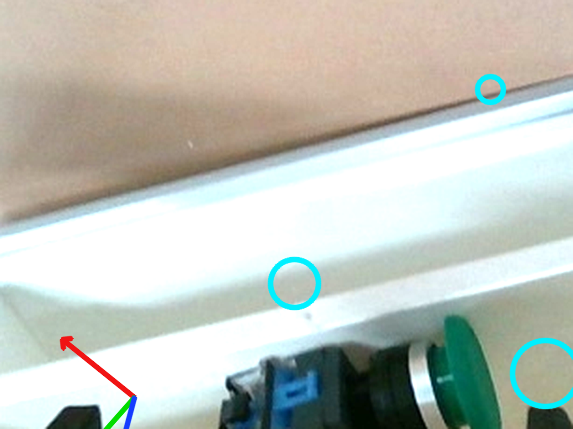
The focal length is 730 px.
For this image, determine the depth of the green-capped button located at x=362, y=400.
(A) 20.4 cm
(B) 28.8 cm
A
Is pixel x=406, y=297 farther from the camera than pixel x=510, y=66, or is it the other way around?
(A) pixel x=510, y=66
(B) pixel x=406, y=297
A
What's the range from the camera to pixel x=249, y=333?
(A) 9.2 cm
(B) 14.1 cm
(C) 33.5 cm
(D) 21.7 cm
D
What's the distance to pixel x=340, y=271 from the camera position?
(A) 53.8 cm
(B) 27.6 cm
B
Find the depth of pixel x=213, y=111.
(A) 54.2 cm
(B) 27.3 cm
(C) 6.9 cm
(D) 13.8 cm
B
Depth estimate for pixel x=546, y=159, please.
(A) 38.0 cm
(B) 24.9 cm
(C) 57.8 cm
B
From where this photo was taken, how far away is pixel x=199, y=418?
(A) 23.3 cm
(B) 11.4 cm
A
